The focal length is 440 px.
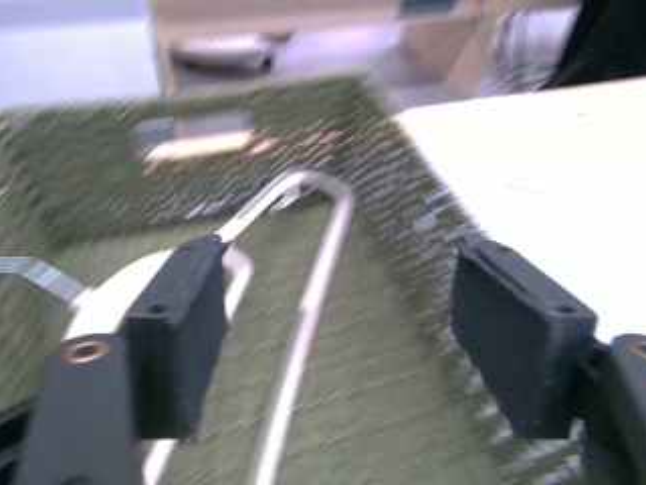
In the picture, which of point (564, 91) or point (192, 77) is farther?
point (192, 77)

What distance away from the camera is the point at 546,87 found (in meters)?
1.550

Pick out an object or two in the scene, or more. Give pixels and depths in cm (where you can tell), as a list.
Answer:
- hanger (311, 304)
- basket (120, 172): 31.6 cm

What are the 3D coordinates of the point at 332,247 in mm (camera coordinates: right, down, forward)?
(7, 4, 356)

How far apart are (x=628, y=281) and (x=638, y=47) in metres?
1.262

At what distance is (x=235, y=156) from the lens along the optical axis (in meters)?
0.340

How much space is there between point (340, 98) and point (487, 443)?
0.826 ft

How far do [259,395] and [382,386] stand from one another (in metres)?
0.078

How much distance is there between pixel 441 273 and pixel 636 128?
0.431 meters

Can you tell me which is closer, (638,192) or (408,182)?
(408,182)

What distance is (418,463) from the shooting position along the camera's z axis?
9.94 inches

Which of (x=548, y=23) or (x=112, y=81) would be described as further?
(x=548, y=23)

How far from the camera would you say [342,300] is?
1.067 ft

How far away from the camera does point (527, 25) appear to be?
199.3 cm

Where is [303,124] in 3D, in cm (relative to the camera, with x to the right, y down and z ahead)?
(-1.6, -9.2, 34.2)

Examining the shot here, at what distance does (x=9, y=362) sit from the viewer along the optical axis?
0.756ft

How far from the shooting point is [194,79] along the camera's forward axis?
1.752 meters

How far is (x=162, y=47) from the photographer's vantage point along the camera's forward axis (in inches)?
50.24
